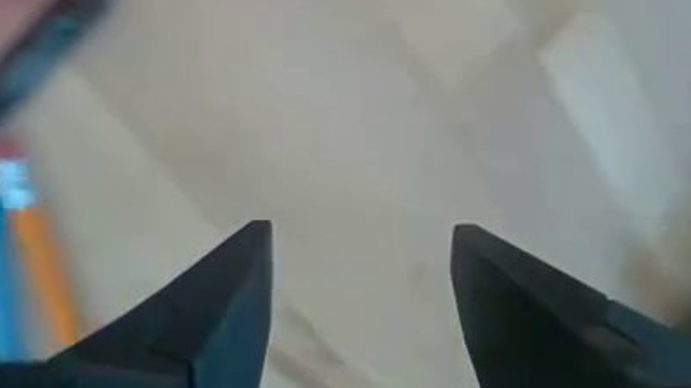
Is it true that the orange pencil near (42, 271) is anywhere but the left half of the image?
No.
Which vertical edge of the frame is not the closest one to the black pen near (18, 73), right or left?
Right.
